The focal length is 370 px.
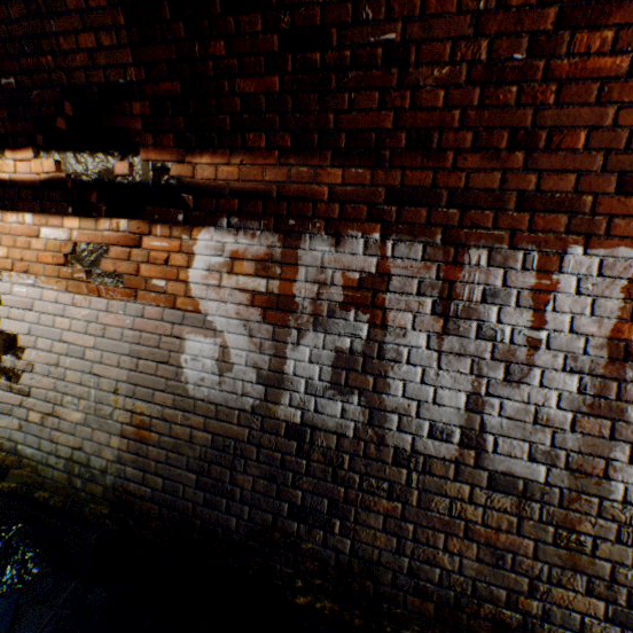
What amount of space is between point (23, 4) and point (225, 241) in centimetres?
189

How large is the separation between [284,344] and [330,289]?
43 centimetres

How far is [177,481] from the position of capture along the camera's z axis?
2.37 metres

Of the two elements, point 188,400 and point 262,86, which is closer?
point 262,86

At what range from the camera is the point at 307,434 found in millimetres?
2150

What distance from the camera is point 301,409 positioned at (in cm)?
216

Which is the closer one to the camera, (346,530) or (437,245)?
(437,245)

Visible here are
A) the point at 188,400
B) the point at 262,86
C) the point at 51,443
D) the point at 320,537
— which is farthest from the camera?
the point at 51,443

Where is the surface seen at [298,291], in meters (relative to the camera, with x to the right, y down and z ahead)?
(-0.11, -0.15, 2.15)

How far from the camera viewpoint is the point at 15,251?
8.94 ft

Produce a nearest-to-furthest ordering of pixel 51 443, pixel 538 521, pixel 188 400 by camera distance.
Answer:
pixel 538 521 < pixel 188 400 < pixel 51 443

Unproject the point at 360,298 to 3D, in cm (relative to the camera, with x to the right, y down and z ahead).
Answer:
(24, -10, 206)

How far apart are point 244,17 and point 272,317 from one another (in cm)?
160

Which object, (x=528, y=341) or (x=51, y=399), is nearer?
(x=528, y=341)

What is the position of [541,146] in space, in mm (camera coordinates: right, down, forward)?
(1046, -795, 1750)

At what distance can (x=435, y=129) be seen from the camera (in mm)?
1843

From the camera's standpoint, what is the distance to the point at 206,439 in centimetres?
232

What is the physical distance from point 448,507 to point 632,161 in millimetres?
1840

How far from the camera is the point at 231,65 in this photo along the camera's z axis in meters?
1.99

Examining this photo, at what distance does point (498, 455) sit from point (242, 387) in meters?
1.44

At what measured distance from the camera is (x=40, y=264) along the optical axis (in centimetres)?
266

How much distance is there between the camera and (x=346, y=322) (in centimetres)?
208

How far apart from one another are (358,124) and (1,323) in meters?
3.00
